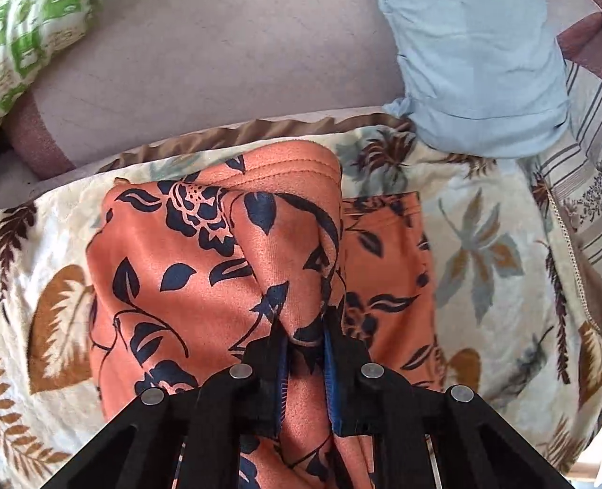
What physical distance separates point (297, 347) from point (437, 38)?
30.8 centimetres

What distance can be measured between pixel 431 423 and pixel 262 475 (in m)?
0.07

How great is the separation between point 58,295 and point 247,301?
28.8 cm

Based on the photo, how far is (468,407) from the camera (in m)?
0.06

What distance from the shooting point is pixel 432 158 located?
33.4cm

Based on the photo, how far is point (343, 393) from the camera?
0.234 feet

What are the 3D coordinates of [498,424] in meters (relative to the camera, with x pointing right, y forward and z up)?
(0.050, 0.051, -0.046)

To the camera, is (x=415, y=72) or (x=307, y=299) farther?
(x=415, y=72)

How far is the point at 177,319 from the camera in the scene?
0.438ft

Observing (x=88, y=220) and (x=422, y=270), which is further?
(x=88, y=220)

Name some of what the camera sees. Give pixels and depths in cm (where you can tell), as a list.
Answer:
- cream leaf-patterned blanket (481,243)
- mauve sheet (216,40)
- orange garment (188,257): 14.2 cm
- pale blue pillow (471,35): 18.8 cm

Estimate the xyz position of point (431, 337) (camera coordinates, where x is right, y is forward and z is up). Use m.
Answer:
(0.107, 0.216, -0.077)

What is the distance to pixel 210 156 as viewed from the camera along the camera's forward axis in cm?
32.5

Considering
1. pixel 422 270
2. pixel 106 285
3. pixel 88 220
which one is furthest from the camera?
pixel 88 220

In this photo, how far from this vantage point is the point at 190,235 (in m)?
0.14

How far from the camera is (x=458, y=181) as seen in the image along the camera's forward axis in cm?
31.5

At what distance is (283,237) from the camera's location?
0.354 ft

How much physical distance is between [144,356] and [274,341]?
7.6 centimetres
